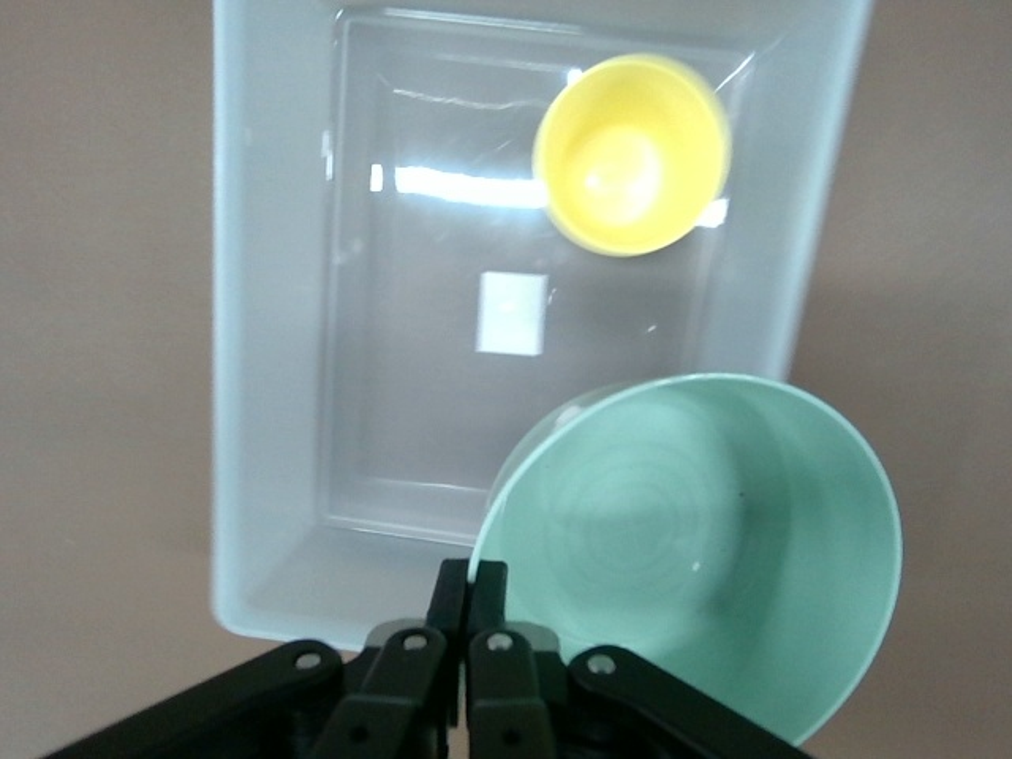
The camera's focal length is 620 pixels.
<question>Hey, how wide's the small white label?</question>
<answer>1.5 inches.</answer>
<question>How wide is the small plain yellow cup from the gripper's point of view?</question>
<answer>3.0 inches.</answer>
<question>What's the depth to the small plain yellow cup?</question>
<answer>12.7 inches.</answer>
